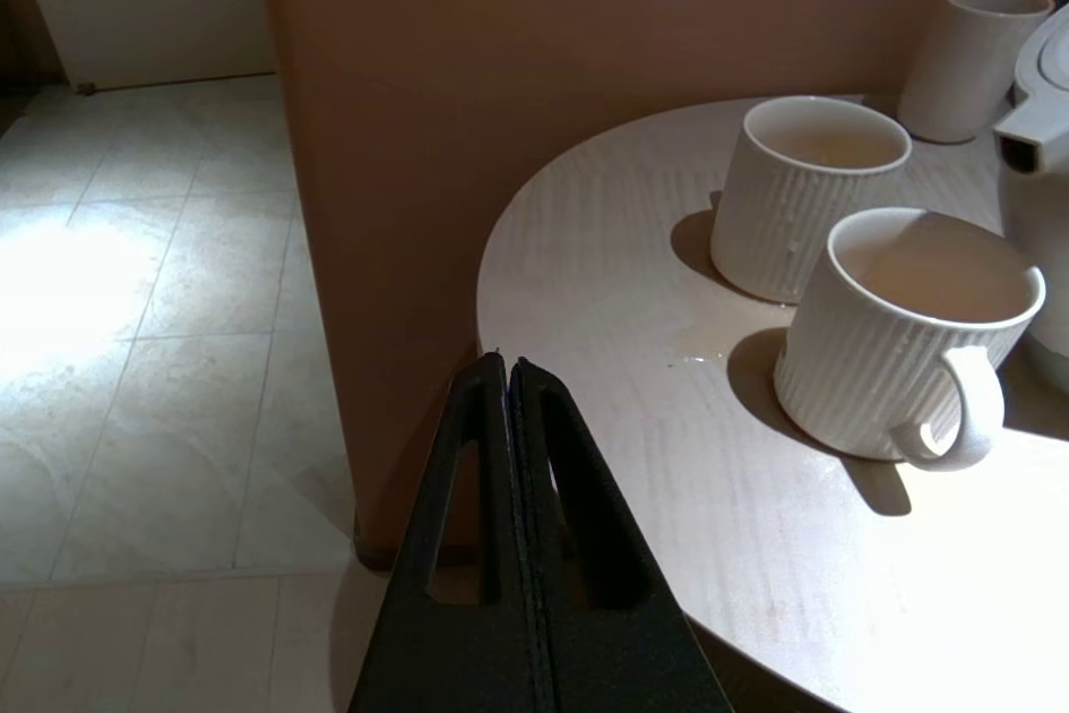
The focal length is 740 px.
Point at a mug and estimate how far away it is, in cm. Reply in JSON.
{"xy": [899, 341], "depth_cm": 31.9}
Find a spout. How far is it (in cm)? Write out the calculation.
Position in the image: (1041, 134)
Edge pixels: (1042, 172), (1045, 103)
Size in pixels = √((1045 - 1042)² + (172 - 103)²) = 69 px
Actual size ≈ 2.9 cm
Depth = focal length · actual size / size in pixels = 740 · 2.9 / 69 = 31.1 cm
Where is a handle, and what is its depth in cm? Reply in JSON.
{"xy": [965, 360], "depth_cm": 31.0}
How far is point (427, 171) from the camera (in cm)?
72.3
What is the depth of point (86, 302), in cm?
184.7
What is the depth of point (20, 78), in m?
2.730
